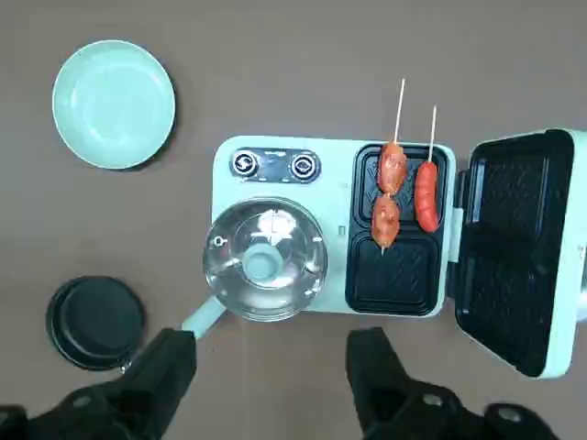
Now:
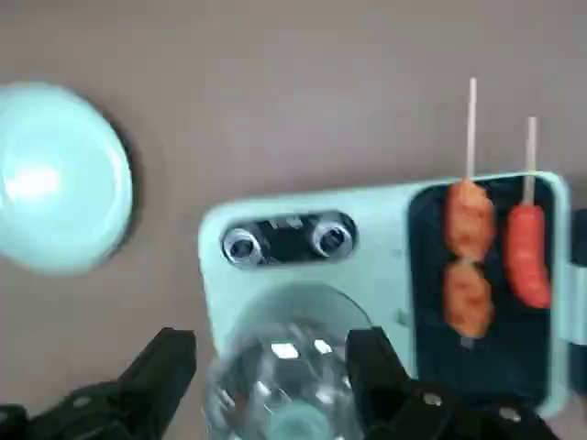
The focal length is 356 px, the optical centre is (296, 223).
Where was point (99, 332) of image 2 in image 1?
[123, 226]
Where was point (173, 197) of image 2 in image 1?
[200, 135]
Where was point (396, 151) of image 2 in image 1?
[356, 127]
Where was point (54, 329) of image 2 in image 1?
[90, 219]
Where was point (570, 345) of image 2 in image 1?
[448, 262]
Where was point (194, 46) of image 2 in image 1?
[234, 37]
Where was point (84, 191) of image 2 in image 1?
[138, 120]
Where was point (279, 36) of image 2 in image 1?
[291, 40]
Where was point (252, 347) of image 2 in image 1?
[243, 206]
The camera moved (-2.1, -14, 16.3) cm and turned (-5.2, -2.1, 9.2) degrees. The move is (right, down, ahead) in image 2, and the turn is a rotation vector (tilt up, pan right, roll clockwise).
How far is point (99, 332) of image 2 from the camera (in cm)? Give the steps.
Match in image 1: (123, 226)
Lens distortion: small
Without the rotation = (123, 226) rotated by (5.2, 2.1, -9.2) degrees = (139, 220)
Disparity in y = 220 − 332 = -112 px
Pixels from centre = 220 − 223 = -3 px
Depth = (focal length × move down − pixels from centre × move ahead) ÷ disparity = (356 × (-14) − (-3) × 16.3) ÷ (-112) = (-4984 − (-48.9)) ÷ (-112) = -4935.1 ÷ (-112) = 44.1 cm
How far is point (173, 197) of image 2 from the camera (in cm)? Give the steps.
Match in image 1: (200, 135)
Lens distortion: small
Without the rotation = (200, 135) rotated by (5.2, 2.1, -9.2) degrees = (196, 117)
Disparity in y = 117 − 197 = -80 px
Pixels from centre = 117 − 223 = -106 px
Depth = (focal length × move down − pixels from centre × move ahead) ÷ disparity = (356 × (-14) − (-106) × 16.3) ÷ (-80) = (-4984 − (-1727.8)) ÷ (-80) = -3256.2 ÷ (-80) = 40.7 cm
